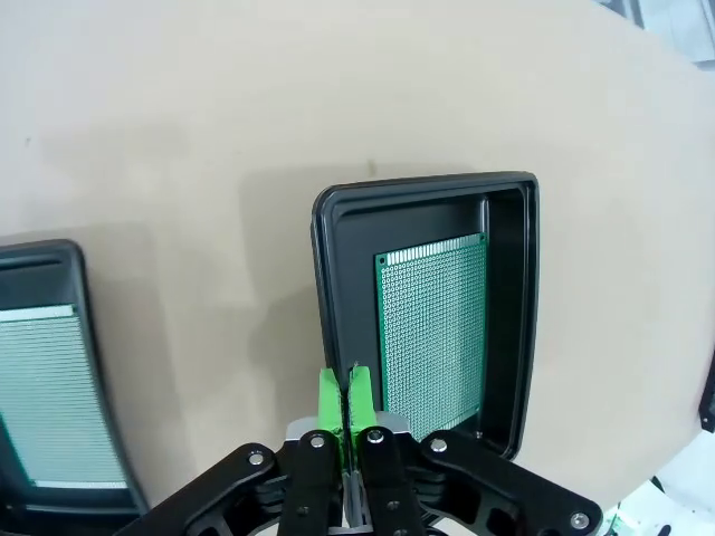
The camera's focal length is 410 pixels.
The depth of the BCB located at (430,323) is 19 cm.
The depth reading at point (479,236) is 20 cm.
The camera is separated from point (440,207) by 18 cm.
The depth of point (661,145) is 31 cm.
